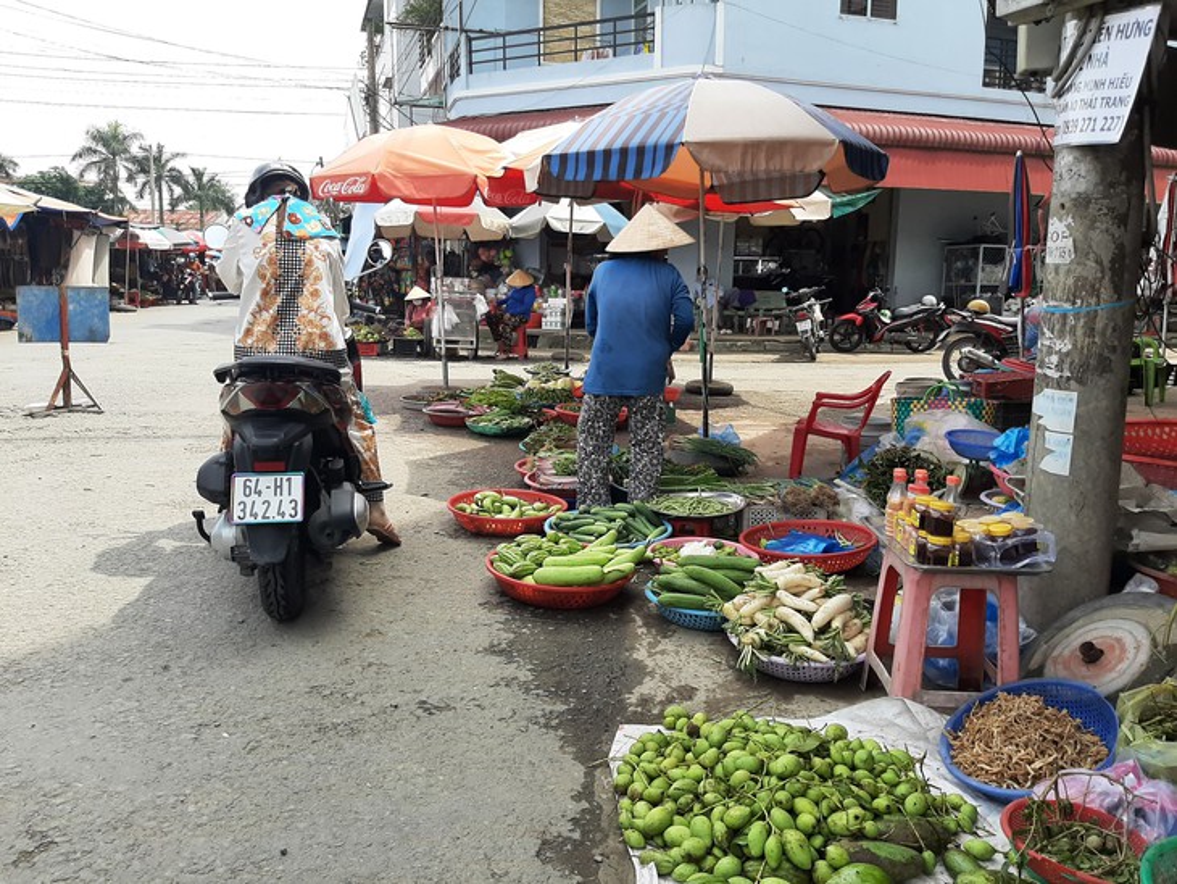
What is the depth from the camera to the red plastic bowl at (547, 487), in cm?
653.5
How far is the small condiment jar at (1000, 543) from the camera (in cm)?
335.2
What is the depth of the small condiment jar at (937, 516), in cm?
333.8
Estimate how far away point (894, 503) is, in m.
3.702
